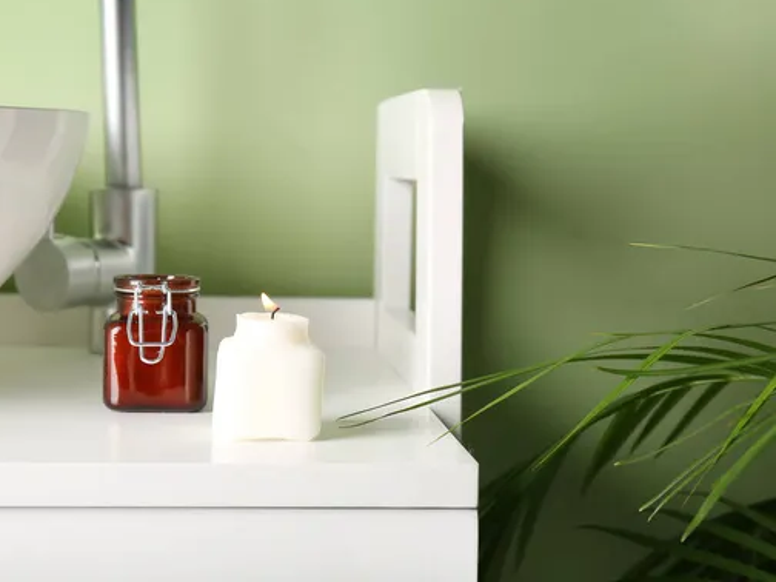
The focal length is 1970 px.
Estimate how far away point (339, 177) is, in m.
1.648
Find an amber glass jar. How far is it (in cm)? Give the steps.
Position in the image: (156, 345)
Endpoints: (153, 410), (159, 276)
Span in pixels = √((159 - 153)² + (410 - 276)²) = 134 px
Physical span ≈ 8.8 cm
Depth = focal length · physical span / span in pixels = 1970 · 8.8 / 134 = 129.4 cm
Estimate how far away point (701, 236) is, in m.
1.666
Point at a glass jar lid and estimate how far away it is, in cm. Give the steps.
Position in the image: (157, 284)
Endpoints: (116, 284), (200, 284)
Span in pixels = 200 - 116 = 84 px
Physical span ≈ 5.5 cm
Depth = focal length · physical span / span in pixels = 1970 · 5.5 / 84 = 129.0 cm
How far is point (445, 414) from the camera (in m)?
1.318
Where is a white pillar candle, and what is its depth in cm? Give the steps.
Position in the image: (268, 379)
Endpoints: (260, 438), (277, 307)
Span in pixels = √((277 - 260)² + (438 - 307)²) = 132 px
Physical span ≈ 8.1 cm
Depth = focal length · physical span / span in pixels = 1970 · 8.1 / 132 = 120.9 cm
